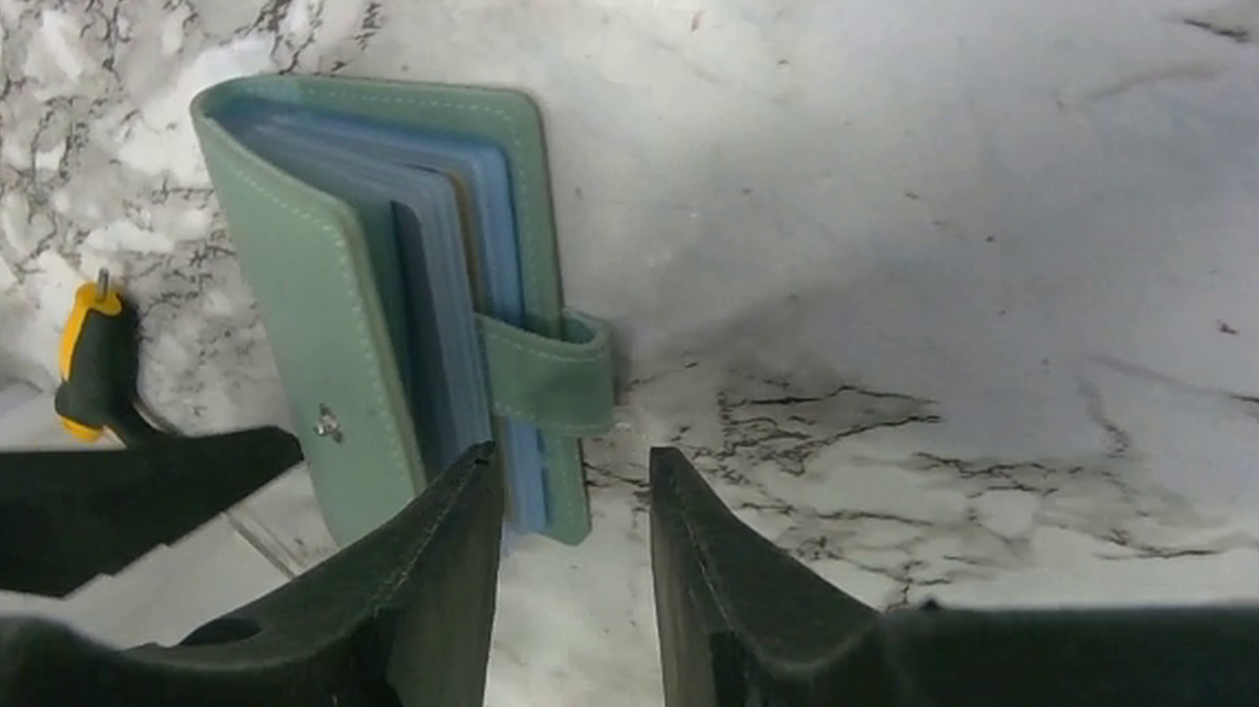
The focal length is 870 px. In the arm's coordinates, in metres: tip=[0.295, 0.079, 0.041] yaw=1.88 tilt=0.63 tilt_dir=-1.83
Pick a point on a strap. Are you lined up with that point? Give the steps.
Strap: at (553, 384)
Where the gripper would land, going straight down: (649, 389)
Gap right in the image ~ -0.013 m
Gap up in the image ~ 0.005 m
Image right, in the arm's axes = (cos(yaw), sin(yaw)) = (cos(1.88), sin(1.88)) = (-0.304, 0.953)
Image up, in the arm's axes = (-sin(yaw), cos(yaw)) = (-0.953, -0.304)
Move = gap right * image right + gap up * image up = -0.013 * (-0.304, 0.953) + 0.005 * (-0.953, -0.304) = (-0.001, -0.014) m
New position = tip + move = (0.295, 0.079) + (-0.001, -0.014) = (0.294, 0.065) m
Length of the move = sqrt((-0.001)**2 + (-0.014)**2) = 0.014 m
Lined up (within 0.02 m)? 0.014 < 0.02, so yes
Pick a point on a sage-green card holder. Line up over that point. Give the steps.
Sage-green card holder: at (320, 247)
Where the gripper would land, going straight down: (649, 389)
Gap right in the image ~ -0.036 m
Gap up in the image ~ 0.039 m
Image right, in the arm's axes = (cos(yaw), sin(yaw)) = (cos(1.88), sin(1.88)) = (-0.304, 0.953)
Image up, in the arm's axes = (-sin(yaw), cos(yaw)) = (-0.953, -0.304)
Move = gap right * image right + gap up * image up = -0.036 * (-0.304, 0.953) + 0.039 * (-0.953, -0.304) = (-0.026, -0.046) m
New position = tip + move = (0.295, 0.079) + (-0.026, -0.046) = (0.269, 0.033) m
Length of the move = sqrt((-0.026)**2 + (-0.046)**2) = 0.053 m
Lined up before the move (within 0.02 m)? 0.053 >= 0.02, so no
